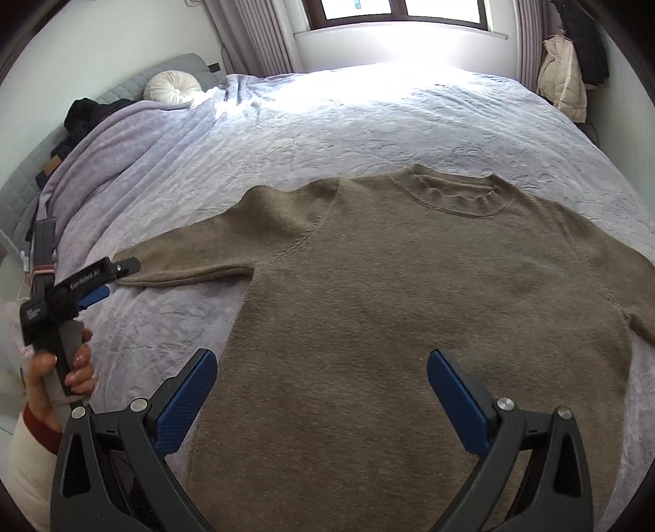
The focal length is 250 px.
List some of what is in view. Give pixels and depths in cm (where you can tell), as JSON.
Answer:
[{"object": "round white cushion", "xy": [174, 88], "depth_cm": 89.4}, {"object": "cream jacket", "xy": [563, 82]}, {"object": "olive-brown knit sweater", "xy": [409, 294], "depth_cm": 20.9}, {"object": "lilac textured bedspread", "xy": [368, 119], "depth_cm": 48.5}]

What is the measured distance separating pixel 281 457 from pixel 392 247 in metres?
0.216

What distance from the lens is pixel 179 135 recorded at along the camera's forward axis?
0.751 metres

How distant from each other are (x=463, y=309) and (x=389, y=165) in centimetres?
26.4

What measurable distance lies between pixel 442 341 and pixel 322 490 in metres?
0.142

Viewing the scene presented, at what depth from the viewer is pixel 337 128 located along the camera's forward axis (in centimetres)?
48.3

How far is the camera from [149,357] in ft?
0.769

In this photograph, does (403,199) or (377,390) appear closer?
(377,390)

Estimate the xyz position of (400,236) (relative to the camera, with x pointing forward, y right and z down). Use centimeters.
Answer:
(25.6, 8.5, -4.6)

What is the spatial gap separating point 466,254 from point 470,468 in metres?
0.196

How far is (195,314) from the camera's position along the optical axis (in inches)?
10.30

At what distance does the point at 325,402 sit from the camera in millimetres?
169

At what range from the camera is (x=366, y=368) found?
0.590 feet

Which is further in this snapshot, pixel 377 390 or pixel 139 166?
pixel 139 166

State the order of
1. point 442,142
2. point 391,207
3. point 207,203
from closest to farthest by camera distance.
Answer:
1. point 391,207
2. point 442,142
3. point 207,203

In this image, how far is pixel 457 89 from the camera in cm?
57.4

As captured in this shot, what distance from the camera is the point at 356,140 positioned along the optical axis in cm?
43.0

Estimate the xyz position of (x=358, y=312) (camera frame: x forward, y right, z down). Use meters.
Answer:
(0.210, 0.032, 0.027)
